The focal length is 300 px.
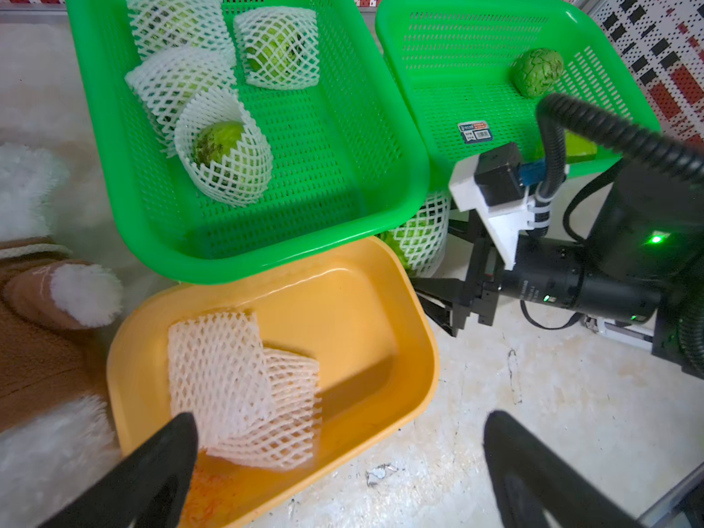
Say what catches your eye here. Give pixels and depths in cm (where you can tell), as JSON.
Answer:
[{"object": "foam nets", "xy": [242, 388]}, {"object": "yellow tray", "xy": [430, 347], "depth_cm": 27.1}]

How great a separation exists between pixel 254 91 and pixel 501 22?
36.0 centimetres

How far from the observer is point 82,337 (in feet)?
0.665

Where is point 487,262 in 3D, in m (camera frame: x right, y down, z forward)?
(0.118, -0.002, 0.266)

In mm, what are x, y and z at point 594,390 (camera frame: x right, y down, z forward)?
(300, 147, 384)

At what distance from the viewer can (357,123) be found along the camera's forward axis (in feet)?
1.134

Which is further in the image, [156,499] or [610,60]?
[610,60]

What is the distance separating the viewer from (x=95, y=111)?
0.214m

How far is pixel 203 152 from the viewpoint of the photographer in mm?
250

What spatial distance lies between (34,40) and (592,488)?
556mm

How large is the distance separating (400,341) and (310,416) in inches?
4.65

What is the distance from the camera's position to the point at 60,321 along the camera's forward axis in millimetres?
180

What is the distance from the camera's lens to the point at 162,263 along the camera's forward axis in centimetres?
19.9

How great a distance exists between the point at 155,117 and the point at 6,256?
0.492 ft

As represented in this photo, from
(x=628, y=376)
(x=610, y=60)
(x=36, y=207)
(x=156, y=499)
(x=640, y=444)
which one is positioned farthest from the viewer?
(x=610, y=60)

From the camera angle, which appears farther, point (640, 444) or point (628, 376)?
point (628, 376)

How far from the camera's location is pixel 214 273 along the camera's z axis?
0.685 ft

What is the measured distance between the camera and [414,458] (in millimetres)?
302
